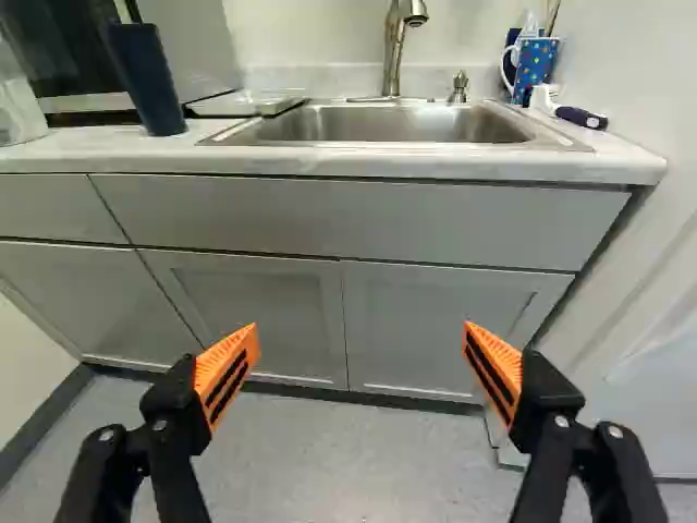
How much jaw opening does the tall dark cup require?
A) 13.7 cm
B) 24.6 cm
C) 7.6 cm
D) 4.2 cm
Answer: C) 7.6 cm
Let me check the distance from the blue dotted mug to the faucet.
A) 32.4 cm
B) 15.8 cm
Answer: A) 32.4 cm
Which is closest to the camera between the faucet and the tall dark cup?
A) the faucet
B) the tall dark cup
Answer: B) the tall dark cup
